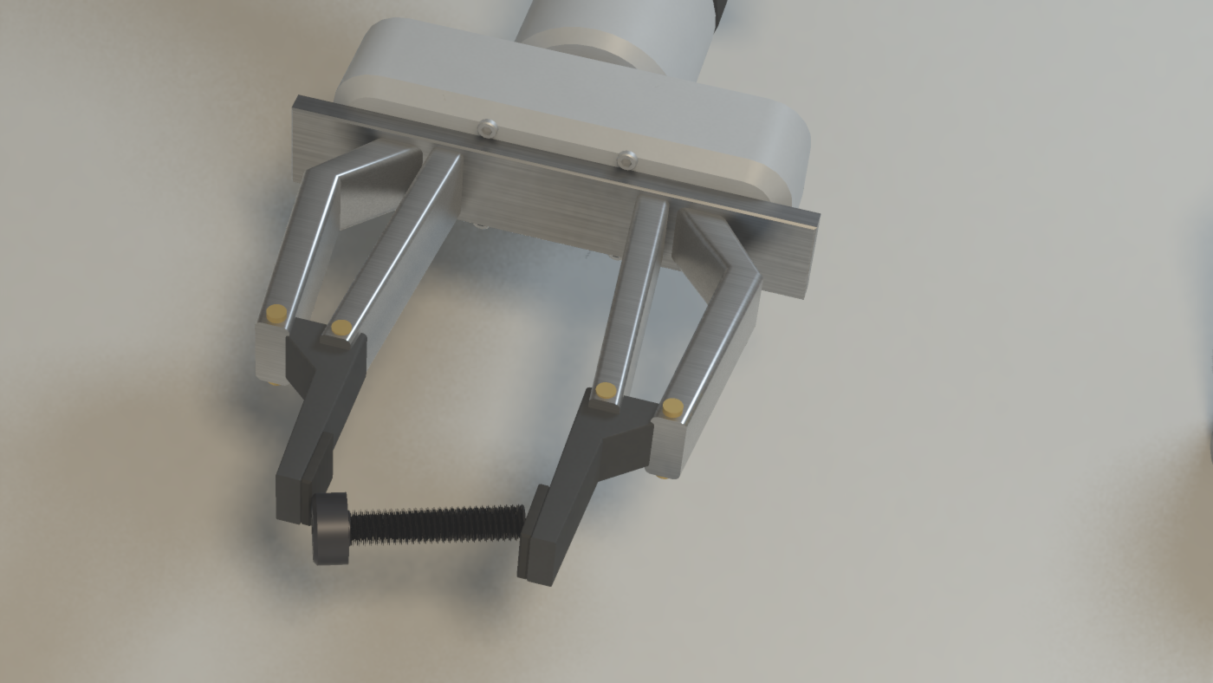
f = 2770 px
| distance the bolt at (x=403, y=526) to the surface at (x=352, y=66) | 13.6 centimeters. |
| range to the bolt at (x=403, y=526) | 57.9 centimeters. |
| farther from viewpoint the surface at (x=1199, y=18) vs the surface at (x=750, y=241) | The surface at (x=1199, y=18). |
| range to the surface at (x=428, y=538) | 58.3 centimeters. |
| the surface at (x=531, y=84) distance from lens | 65.8 centimeters. |
